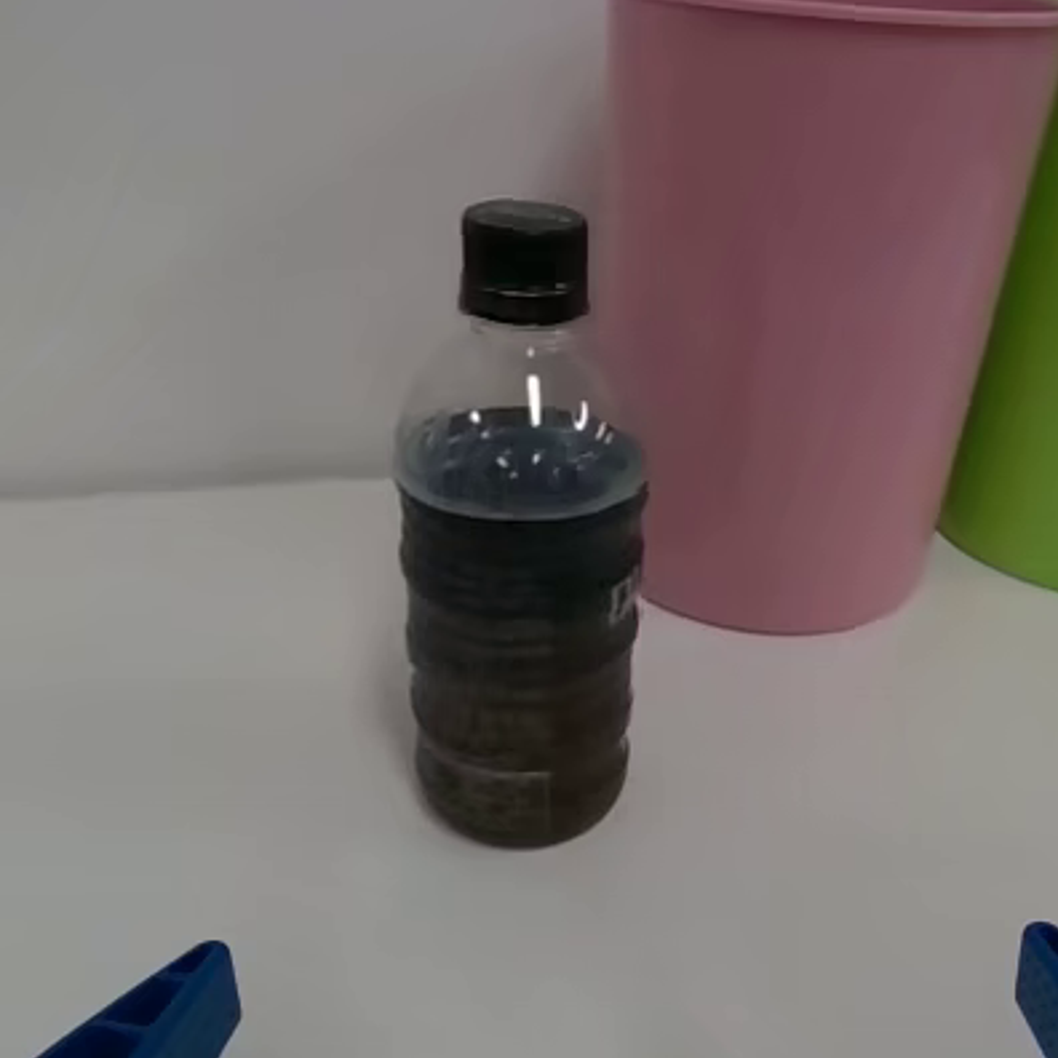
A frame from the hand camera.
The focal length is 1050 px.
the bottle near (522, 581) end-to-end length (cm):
18.1
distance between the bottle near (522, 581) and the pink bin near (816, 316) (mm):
156
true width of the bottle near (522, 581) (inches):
2.5
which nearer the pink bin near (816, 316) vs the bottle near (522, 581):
bottle
